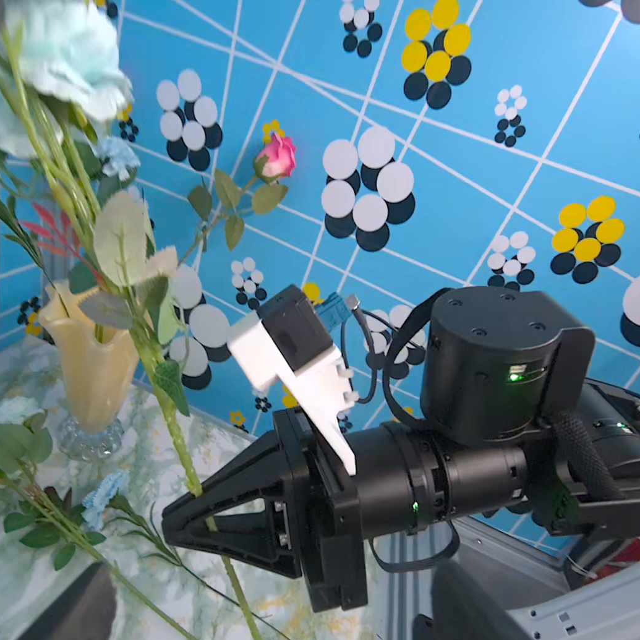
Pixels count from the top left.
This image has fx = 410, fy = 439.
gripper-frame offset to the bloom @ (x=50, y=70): left by 8 cm, then up by 11 cm, then forward by 12 cm
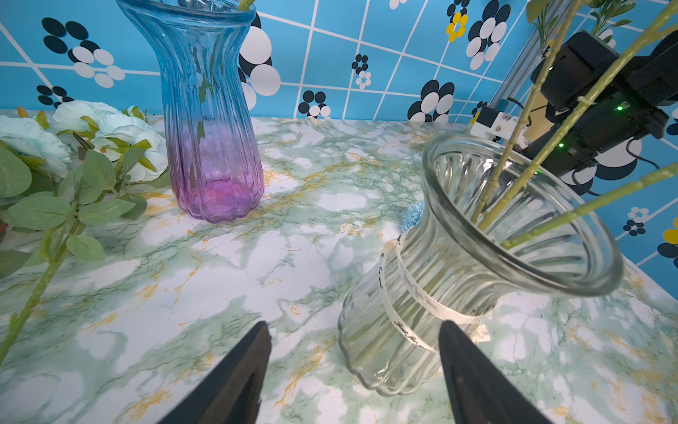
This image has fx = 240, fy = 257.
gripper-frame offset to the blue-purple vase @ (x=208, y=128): left by 14 cm, then up by 4 cm, then forward by 18 cm
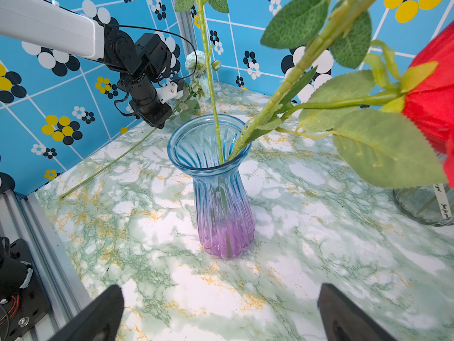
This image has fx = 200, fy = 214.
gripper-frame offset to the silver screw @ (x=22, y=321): left by 32 cm, then down by 26 cm, then forward by 14 cm
